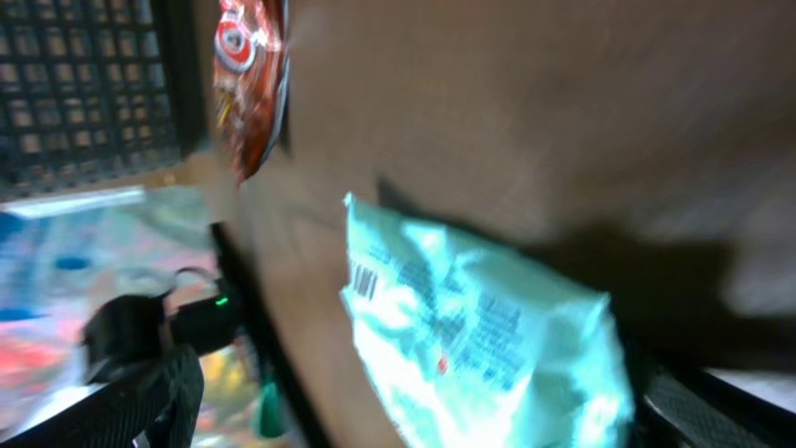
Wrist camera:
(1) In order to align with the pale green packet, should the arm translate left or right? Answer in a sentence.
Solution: The lateral correction needed for the pale green packet is to the right.
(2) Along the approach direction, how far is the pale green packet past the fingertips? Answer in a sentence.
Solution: To be level with the pale green packet, the gripper must still advance 6 mm.
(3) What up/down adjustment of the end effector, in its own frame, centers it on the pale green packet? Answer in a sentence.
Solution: Seen from the wrist camera, the pale green packet sits off the gripper axis vertically, at 4 mm up.
